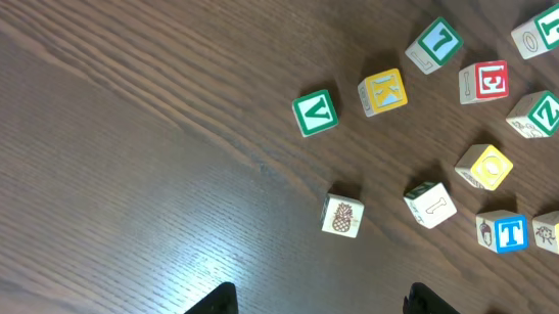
Tap the block located at (437, 42) on its right side, camera view. Does the block located at (437, 42) end up closer or farther, relative to the cube located at (547, 31)? Return JSON.

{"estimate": "farther"}

Would cropping away the left half of this picture keep the cube located at (547, 31) in view? Return JSON.

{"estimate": "yes"}

